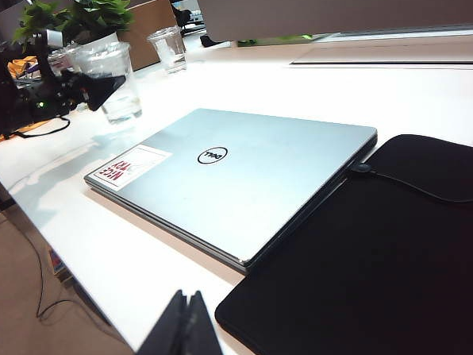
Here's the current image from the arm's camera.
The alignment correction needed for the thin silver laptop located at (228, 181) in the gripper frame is 9 mm to the right and 139 mm down.
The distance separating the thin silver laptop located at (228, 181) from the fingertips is 298 mm.
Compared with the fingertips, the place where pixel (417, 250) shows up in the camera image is higher.
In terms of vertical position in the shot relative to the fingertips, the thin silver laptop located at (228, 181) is further up.
